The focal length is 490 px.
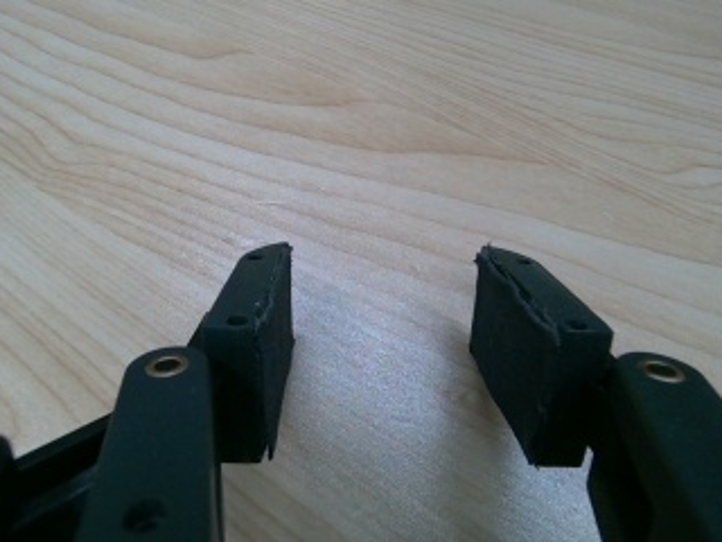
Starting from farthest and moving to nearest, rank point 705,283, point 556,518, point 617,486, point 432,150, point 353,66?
1. point 353,66
2. point 432,150
3. point 705,283
4. point 556,518
5. point 617,486

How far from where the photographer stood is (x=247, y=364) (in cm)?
7.0

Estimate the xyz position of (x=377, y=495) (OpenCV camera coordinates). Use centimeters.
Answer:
(0.3, 4.2, 9.2)

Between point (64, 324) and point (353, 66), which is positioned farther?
point (353, 66)

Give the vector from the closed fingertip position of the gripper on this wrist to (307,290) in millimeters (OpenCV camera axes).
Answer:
(-18, -2, 4)

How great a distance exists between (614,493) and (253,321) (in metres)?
0.053

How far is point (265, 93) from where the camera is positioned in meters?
0.160

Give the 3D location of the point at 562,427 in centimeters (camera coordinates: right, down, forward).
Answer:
(2.9, 2.2, 7.1)

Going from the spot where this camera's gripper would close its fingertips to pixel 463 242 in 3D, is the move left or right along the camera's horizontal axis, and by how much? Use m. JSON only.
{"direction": "right", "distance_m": 0.021}

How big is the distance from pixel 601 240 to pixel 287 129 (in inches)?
3.71

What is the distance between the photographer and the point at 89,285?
11.5 cm

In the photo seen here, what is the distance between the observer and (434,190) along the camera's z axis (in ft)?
0.451

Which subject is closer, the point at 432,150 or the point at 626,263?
the point at 626,263

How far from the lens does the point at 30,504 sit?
5.8cm

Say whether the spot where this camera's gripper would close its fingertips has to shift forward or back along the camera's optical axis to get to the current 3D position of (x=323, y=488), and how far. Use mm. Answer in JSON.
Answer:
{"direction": "back", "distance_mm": 21}

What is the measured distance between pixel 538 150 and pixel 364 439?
0.333ft

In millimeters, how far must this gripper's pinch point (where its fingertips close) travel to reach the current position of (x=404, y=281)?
10

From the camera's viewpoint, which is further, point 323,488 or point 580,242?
point 580,242

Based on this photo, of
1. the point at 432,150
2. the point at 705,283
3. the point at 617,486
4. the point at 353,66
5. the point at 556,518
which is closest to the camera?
the point at 617,486

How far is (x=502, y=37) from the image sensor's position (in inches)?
7.27

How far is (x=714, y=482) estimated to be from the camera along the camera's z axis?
0.048 metres

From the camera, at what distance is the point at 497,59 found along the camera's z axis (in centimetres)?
17.6

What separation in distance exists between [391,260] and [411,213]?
1.7 cm

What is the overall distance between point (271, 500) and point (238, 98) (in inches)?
4.80

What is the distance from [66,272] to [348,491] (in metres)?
0.085

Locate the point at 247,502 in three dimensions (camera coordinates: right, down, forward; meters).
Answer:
(-0.021, 0.043, 0.090)

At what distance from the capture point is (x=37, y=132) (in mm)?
145
